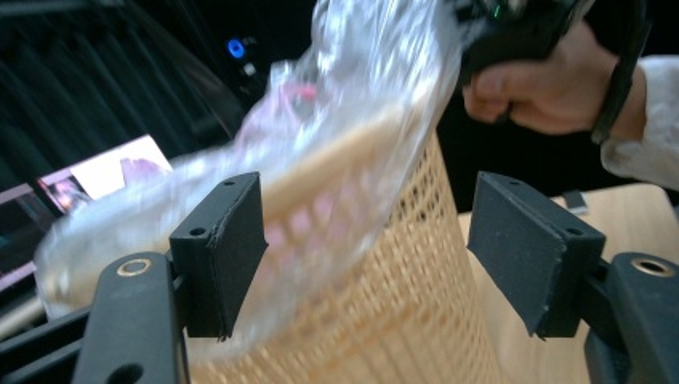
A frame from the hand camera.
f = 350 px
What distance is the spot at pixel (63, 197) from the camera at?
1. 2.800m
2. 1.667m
2
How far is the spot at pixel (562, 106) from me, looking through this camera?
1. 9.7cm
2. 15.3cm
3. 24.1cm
3
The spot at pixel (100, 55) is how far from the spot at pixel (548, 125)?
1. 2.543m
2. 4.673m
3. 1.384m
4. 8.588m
1
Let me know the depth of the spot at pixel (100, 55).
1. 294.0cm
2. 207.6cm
2
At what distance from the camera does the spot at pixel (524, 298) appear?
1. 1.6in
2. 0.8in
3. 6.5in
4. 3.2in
4
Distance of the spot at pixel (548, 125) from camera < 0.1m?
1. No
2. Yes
1
